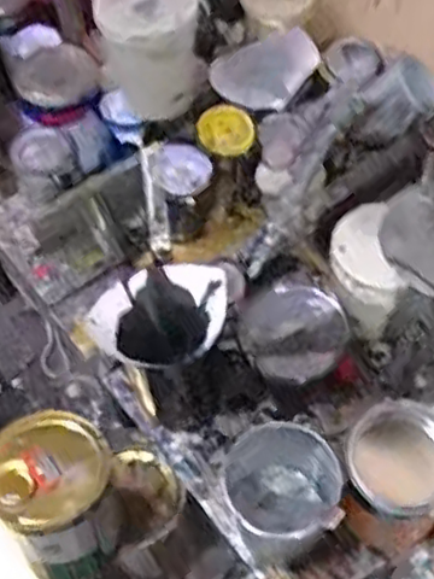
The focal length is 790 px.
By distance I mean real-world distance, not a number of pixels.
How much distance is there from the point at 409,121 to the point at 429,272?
36.8 centimetres

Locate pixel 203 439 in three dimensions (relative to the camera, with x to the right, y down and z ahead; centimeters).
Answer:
(-1.5, 16.6, 87.0)

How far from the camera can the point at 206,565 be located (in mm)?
1288

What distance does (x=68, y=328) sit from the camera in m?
0.99

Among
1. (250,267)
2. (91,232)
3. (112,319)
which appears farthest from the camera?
(91,232)

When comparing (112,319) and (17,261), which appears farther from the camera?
(17,261)

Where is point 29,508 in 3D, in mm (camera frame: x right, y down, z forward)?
(-239, 279, 1003)

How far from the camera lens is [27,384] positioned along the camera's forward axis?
157.6 cm

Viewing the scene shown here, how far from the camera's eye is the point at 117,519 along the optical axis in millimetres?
1194

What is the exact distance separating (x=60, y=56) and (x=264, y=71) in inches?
10.04

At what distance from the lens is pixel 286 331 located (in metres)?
0.83

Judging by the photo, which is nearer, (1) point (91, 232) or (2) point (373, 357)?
(2) point (373, 357)

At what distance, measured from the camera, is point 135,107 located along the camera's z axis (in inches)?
38.35

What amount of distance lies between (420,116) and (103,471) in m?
0.59

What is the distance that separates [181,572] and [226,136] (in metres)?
0.73

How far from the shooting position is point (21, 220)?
1.03m

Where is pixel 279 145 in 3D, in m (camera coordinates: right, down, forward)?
(0.081, -0.186, 1.036)

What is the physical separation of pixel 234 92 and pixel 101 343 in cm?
39.0

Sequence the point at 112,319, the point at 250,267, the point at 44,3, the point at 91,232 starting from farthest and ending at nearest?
the point at 44,3
the point at 91,232
the point at 250,267
the point at 112,319

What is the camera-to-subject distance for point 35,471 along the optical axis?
40.51 inches

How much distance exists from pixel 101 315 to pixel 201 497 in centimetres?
22.9

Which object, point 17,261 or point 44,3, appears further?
point 44,3

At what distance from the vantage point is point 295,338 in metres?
0.83
